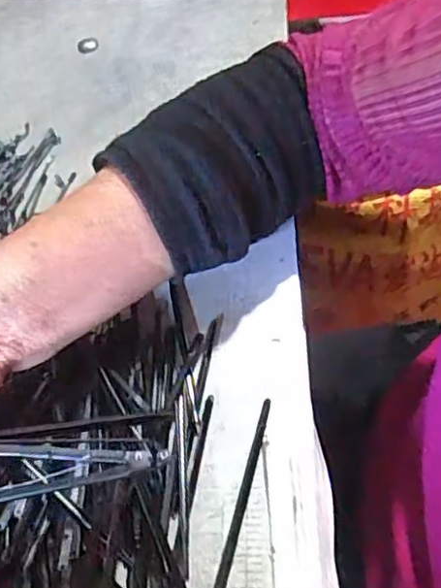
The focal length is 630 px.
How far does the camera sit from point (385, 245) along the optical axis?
0.65m

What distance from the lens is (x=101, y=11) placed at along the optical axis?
49.6 cm

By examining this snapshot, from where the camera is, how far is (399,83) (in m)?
0.28

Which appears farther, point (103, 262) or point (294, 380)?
point (294, 380)

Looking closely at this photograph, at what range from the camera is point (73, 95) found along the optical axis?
441 mm

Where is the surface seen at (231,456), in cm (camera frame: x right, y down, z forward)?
(0.5, 7.5, 29.3)

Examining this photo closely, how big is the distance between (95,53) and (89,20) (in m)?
0.04

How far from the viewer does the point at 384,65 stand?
0.28 meters

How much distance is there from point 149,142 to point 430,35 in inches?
5.06

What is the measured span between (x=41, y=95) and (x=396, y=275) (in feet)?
1.34

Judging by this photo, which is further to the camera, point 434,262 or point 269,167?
point 434,262

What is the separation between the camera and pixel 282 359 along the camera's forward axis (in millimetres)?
318

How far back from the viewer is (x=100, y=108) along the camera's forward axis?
1.423ft

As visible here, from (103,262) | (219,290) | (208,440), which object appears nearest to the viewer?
(103,262)

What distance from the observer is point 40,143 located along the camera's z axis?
0.41 meters

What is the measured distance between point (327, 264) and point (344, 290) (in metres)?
0.04

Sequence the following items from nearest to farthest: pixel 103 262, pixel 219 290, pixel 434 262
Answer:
pixel 103 262
pixel 219 290
pixel 434 262

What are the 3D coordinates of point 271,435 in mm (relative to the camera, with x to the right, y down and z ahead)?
(24, 65, 295)

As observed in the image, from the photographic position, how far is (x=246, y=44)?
473 millimetres

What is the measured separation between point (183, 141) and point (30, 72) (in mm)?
231

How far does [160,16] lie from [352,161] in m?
0.26

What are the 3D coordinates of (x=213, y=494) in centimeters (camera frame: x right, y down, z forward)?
(-0.3, 8.9, 28.3)

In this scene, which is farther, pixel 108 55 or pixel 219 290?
pixel 108 55
